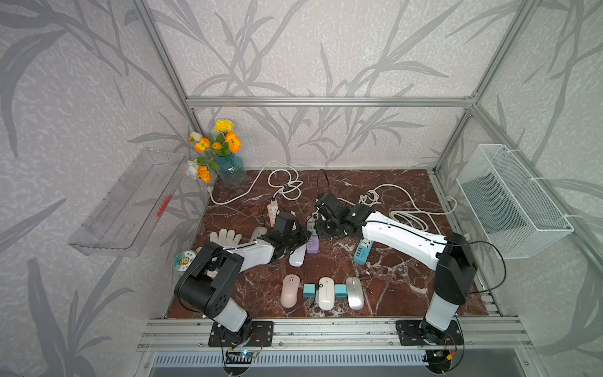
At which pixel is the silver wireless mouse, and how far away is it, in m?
(354, 287), 0.827 m
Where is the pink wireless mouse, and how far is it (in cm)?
(290, 283), 82.8 cm
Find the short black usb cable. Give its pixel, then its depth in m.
(366, 272), 0.884 m
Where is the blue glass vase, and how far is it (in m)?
(233, 174), 1.085 m
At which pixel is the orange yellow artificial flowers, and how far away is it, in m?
(225, 141), 0.808 m
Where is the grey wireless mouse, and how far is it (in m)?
(258, 230), 0.975 m
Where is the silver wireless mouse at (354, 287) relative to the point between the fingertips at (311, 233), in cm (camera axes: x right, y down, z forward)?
15.6, 17.3, -10.3
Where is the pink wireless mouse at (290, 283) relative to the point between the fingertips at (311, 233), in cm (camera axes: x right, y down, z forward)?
-7.2, 15.8, -10.2
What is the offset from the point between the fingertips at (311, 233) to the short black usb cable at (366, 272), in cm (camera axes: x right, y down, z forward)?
21.3, 14.0, -4.6
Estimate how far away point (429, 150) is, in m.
1.191
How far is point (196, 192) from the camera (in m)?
1.091
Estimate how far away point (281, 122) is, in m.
1.063
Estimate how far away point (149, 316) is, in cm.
78.1
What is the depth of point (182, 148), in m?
0.981
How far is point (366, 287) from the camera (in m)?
0.848
